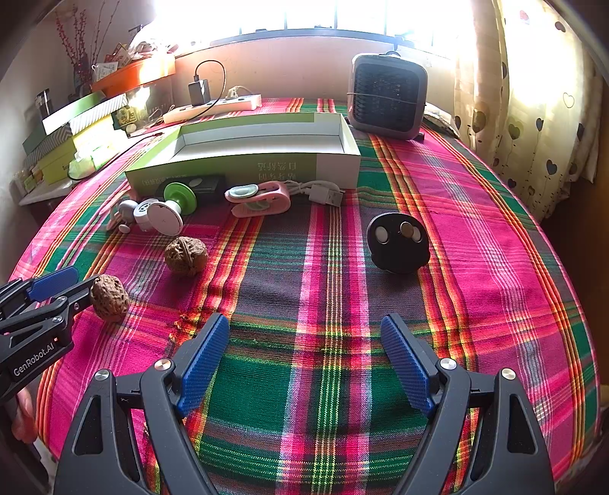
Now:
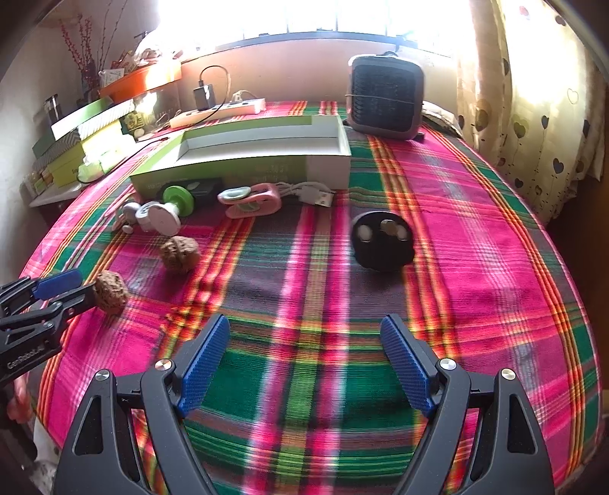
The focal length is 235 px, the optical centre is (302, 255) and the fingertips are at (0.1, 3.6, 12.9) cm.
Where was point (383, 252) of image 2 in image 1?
[400, 253]
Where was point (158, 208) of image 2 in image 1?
[160, 206]
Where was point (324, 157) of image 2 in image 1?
[333, 156]
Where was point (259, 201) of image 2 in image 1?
[268, 200]
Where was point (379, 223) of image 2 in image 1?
[399, 225]
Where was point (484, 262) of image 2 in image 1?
[490, 263]
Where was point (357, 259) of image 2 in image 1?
[374, 261]
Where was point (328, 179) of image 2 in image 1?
[337, 178]
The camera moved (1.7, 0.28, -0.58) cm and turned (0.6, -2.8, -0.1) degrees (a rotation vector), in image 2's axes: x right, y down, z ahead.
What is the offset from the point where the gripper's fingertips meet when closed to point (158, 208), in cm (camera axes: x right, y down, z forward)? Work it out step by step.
Match in image 1: (160, 206)
Lens distortion: too large to triangulate
Estimated depth: about 15.9 cm
Right of the camera: about -11.6 cm
Down from the camera: about -3.7 cm
Offset = (right, down, depth) - fingertips = (-11.6, -3.7, 15.9) - (0.1, 3.6, 12.9) = (-11.7, -7.3, 3.0) cm
Would closing now pinch that exact spot? no
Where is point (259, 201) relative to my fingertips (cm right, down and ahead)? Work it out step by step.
Match in image 1: (268, 200)
Lens distortion: small
With the camera's turn undone = (268, 200) rotated by (-0.6, 2.8, 0.1) degrees = (280, 203)
Shift in x = 280 - 259 = 21 px
Pixels from centre = 280 - 302 = -22 px
Depth = (focal length * move right - pixels from centre * move ahead) / shift = (235 * 1.7 - (-22) * (-0.58)) / 21 = (399.5 - 12.76) / 21 = 386.74 / 21 = 18.4 cm
Right of the camera: about -3.5 cm
Down from the camera: about -4.4 cm
Offset = (right, down, depth) - fingertips = (-3.5, -4.4, 18.4) - (0.1, 3.6, 12.9) = (-3.6, -8.0, 5.5) cm
Would closing now pinch that exact spot? no
